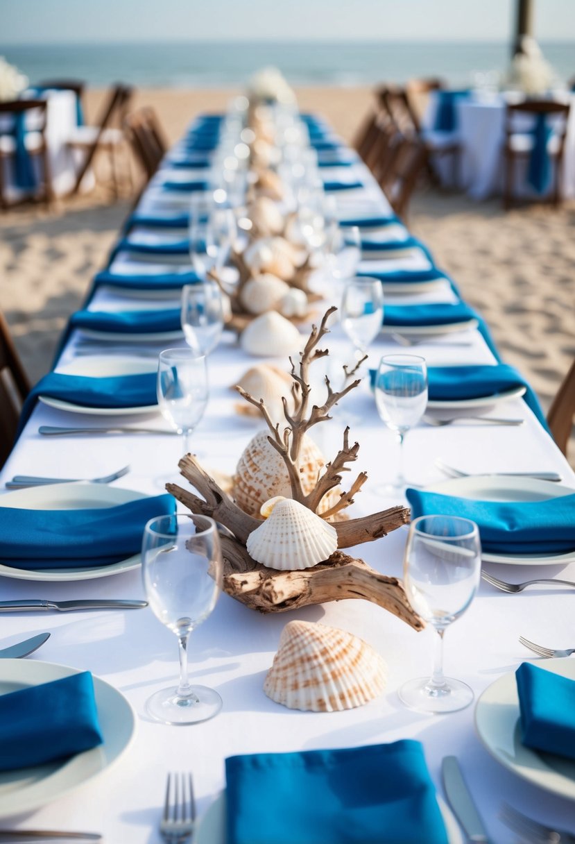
What's the z-distance of the clear stemmed glass @ (182,602) from the camera? [meters]
Answer: About 1.35 metres.
hey which is further back, the white scallop shell @ (324,669) or the silver knife @ (114,429)
Answer: The silver knife, I'd say.
In terms of distance from the camera, does the centerpiece arrangement @ (295,507) exceed the folded blue napkin @ (93,391)?
Answer: no
